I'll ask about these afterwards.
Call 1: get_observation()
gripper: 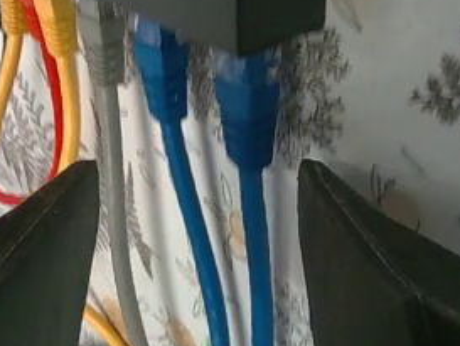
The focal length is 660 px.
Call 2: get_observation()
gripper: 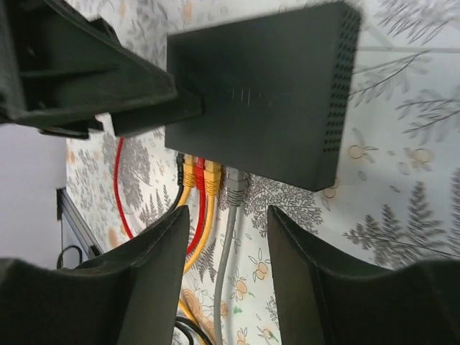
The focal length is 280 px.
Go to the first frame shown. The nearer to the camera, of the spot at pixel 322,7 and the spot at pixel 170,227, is the spot at pixel 322,7.
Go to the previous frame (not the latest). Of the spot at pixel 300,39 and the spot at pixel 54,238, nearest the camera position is the spot at pixel 54,238.
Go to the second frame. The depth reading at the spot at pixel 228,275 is 10.4 in.
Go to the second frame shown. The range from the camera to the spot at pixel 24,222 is 26.0 in.
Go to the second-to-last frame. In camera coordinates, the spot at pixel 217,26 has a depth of 5.0 in.
